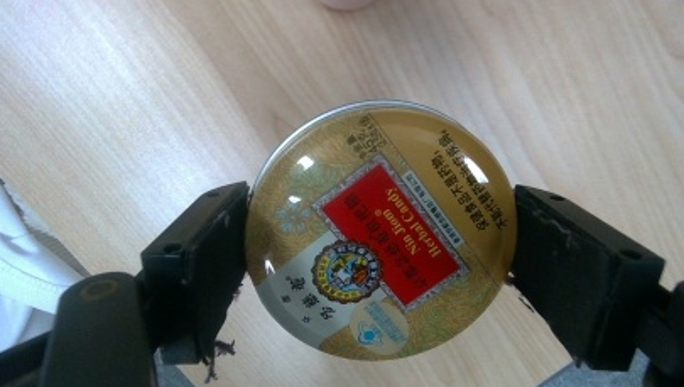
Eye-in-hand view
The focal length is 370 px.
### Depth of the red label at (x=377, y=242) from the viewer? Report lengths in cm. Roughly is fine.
It's 9 cm away.

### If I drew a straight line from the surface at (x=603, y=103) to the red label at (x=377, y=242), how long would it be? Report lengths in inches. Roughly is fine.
I'd say 8 in.

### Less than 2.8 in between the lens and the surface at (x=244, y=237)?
No.

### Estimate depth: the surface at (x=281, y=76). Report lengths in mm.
189 mm, roughly.

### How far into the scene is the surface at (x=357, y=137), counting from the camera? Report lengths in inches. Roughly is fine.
The camera is 3 in from the surface at (x=357, y=137).

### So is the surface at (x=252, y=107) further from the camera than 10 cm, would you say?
Yes.

